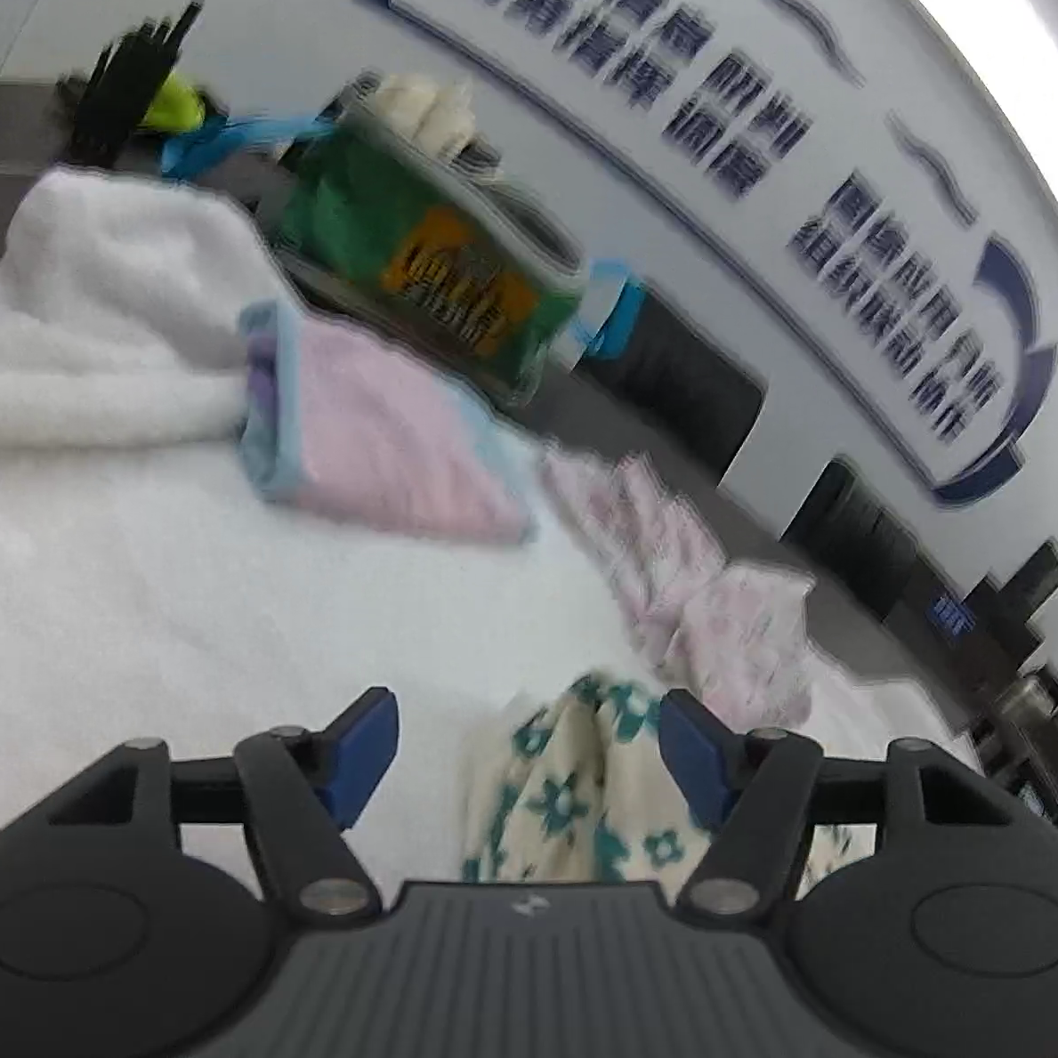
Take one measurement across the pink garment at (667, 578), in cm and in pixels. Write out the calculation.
True size ≈ 22.2 cm
Endpoints: (551, 495), (804, 676)
Apparent size = √((804 − 551)² + (676 − 495)²) = 311 px
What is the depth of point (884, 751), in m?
0.60
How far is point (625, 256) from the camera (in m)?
2.32
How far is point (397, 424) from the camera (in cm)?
32.2
